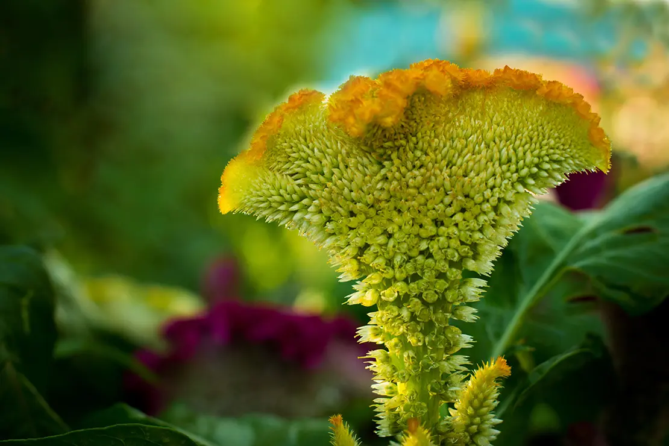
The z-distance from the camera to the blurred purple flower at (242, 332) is thirteen inches.
